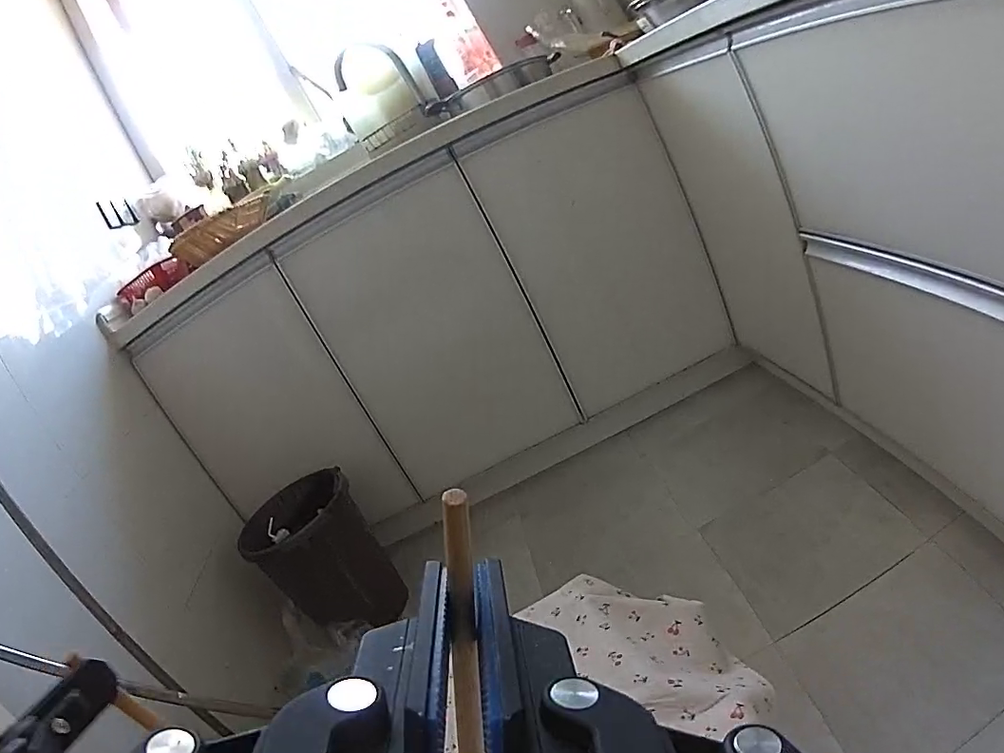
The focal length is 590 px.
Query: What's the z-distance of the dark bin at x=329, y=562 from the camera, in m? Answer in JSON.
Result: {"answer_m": 1.058}
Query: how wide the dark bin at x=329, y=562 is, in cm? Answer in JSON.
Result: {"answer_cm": 21.6}
